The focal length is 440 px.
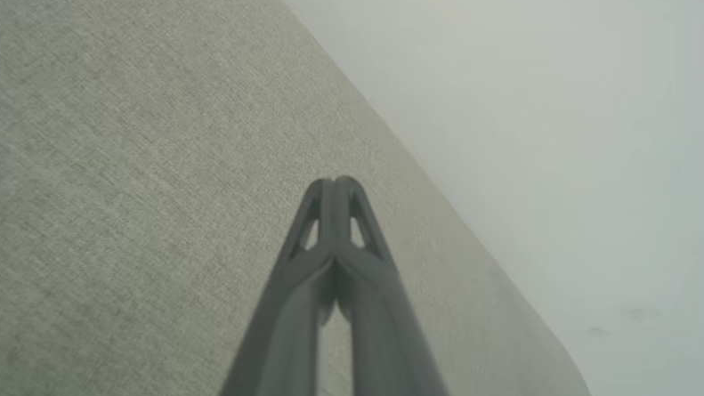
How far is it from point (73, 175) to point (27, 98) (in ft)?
0.116

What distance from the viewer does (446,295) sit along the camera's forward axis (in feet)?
1.188

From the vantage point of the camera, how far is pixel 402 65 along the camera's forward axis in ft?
2.036

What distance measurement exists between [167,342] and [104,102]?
0.107 meters

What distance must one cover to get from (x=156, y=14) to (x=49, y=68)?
8.1 centimetres

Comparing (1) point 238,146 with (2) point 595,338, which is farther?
(2) point 595,338

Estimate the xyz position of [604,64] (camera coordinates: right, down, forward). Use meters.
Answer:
(0.344, -0.181, 0.571)

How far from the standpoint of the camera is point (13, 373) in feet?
0.449

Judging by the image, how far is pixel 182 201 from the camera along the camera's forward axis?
7.97 inches

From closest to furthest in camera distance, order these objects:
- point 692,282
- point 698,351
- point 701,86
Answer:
point 701,86
point 692,282
point 698,351

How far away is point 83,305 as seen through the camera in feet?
0.517

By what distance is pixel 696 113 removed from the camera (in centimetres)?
59.1

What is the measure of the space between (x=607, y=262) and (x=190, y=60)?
806 mm

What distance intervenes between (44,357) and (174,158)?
0.097m

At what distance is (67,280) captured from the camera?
15.6 cm

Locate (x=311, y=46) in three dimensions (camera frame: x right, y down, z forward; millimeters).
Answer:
(-36, -133, 373)

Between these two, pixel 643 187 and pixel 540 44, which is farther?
pixel 643 187

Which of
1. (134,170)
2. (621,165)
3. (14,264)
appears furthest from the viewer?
(621,165)

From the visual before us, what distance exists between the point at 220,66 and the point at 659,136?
64.4cm

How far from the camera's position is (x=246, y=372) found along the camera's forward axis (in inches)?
2.46

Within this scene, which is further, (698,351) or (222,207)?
(698,351)

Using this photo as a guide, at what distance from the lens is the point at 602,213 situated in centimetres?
72.6

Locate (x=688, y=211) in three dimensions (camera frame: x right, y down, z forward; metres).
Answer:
(0.547, 0.023, 0.695)
